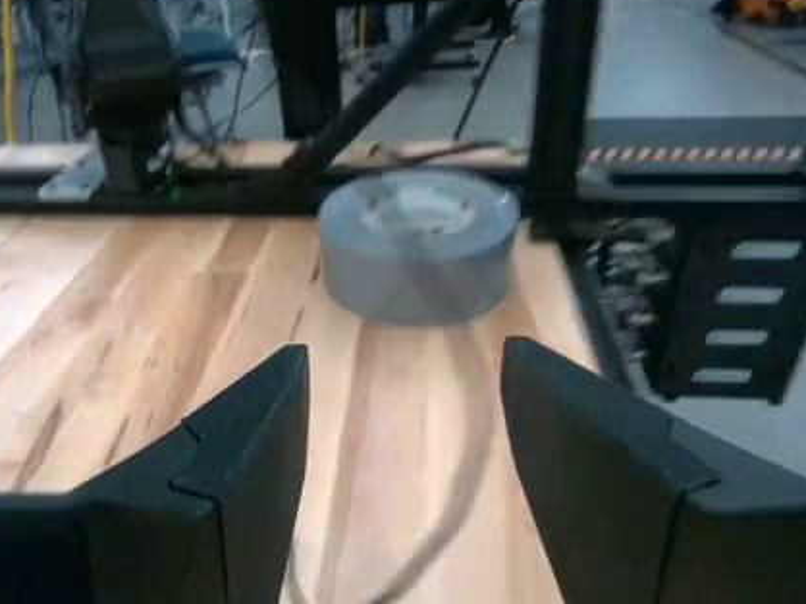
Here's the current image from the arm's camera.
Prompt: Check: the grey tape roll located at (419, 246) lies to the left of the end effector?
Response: No.

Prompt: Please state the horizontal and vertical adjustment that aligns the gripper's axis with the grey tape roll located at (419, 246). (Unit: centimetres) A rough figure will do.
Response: Right 3 cm; down 7 cm.

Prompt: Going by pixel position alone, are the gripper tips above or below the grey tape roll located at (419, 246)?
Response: Below.

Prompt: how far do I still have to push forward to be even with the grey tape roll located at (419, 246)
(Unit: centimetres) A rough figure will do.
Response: Around 29 cm.

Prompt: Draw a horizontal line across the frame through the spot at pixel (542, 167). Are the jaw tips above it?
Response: No.

